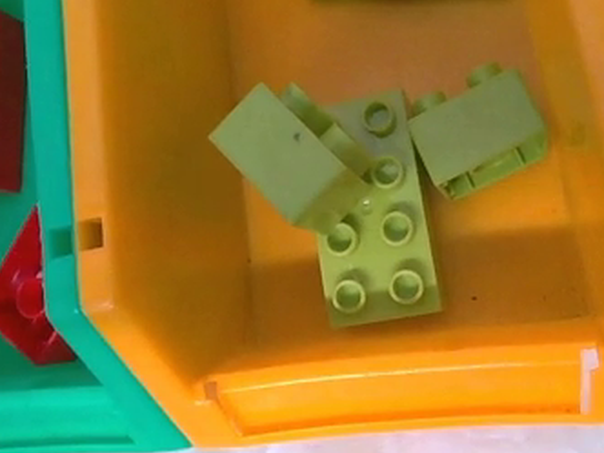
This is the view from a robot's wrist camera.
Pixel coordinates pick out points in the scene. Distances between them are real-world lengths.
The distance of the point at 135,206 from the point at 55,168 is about 20 mm.
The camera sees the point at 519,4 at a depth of 211 mm.
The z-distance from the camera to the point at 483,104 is 181 mm.
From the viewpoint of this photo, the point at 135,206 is 171 mm away.
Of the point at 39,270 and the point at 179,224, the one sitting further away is the point at 39,270.
